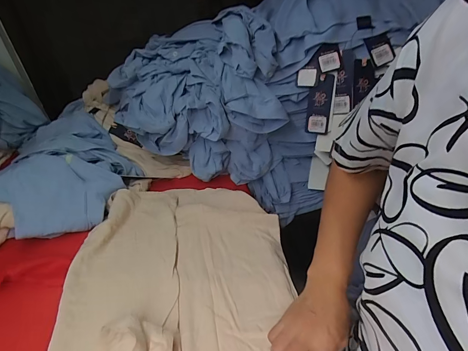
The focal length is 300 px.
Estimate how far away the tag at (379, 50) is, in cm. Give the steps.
Endpoints: (374, 36), (386, 64)
Actual size ≈ 5.7 cm
Apparent size = √((386 - 374)² + (64 - 36)²) = 30 px
Distance from the camera = focal length · actual size / apparent size = 300 · 5.7 / 30 = 57.0 cm
